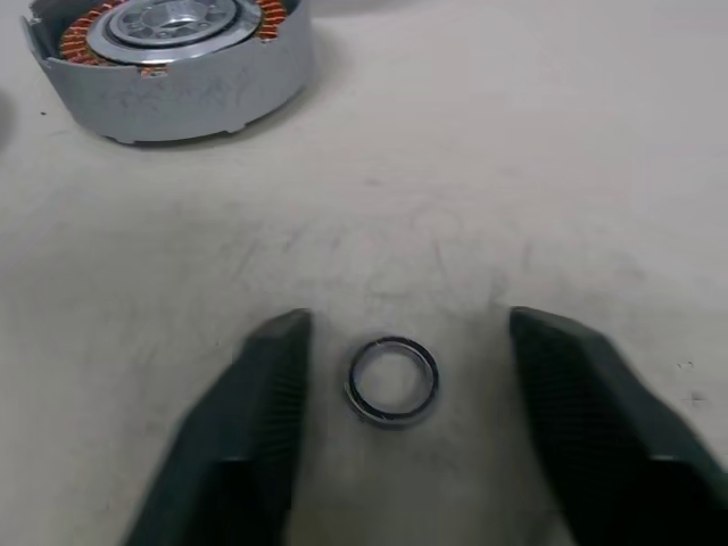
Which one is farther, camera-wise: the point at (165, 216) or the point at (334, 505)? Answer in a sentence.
The point at (165, 216) is farther.
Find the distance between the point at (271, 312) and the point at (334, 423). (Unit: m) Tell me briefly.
About 0.032 meters.
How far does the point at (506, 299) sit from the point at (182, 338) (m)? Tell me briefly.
~0.079 meters
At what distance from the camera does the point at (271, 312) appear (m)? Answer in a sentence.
That's 0.110 meters.
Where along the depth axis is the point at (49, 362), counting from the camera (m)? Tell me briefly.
Looks like 0.104 meters.
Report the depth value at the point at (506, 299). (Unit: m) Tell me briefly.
Approximately 0.110 meters.
